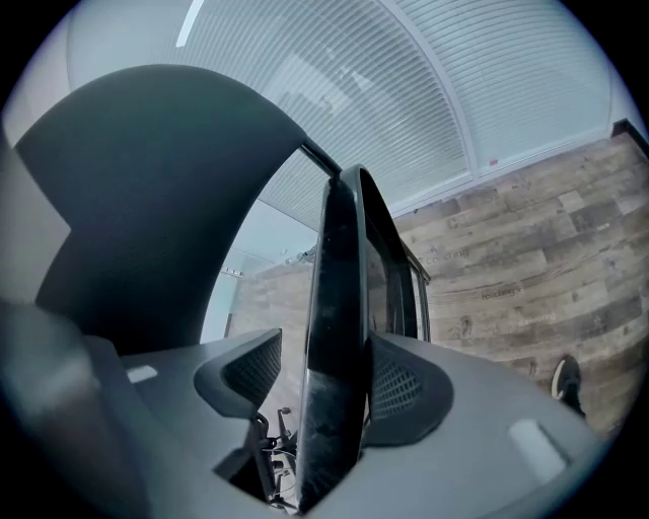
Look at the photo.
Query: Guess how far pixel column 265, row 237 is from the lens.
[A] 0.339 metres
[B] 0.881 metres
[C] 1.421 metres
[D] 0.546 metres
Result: [C]
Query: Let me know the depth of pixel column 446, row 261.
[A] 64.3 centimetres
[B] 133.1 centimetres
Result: [A]
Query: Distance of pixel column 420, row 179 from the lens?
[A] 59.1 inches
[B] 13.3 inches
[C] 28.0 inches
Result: [C]
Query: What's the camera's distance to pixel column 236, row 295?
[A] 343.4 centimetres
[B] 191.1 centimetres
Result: [A]
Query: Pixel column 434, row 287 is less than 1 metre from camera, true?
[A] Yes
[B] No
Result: [A]
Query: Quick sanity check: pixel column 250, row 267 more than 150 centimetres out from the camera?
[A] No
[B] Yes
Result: [B]
